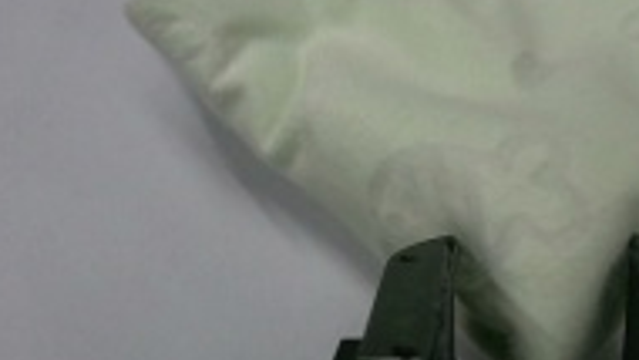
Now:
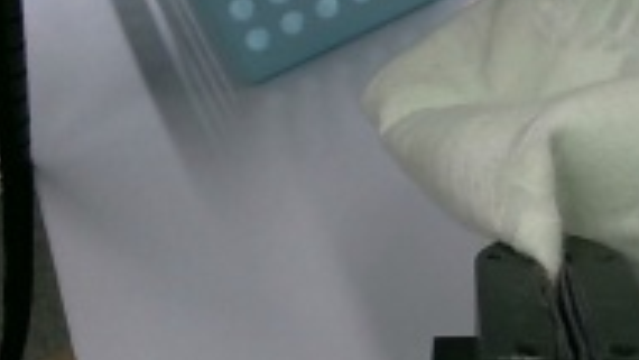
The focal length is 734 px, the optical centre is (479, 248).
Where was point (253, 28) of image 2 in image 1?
out of view
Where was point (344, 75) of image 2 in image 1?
out of view
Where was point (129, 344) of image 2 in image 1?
out of view
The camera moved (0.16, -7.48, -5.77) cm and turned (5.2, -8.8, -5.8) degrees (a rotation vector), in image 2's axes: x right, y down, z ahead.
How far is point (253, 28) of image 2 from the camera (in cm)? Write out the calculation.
Match in image 1: out of view, so can't triangulate
Depth ≈ 27.5 cm
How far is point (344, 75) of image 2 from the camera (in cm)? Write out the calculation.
Match in image 1: out of view, so can't triangulate
Depth ≈ 29.6 cm
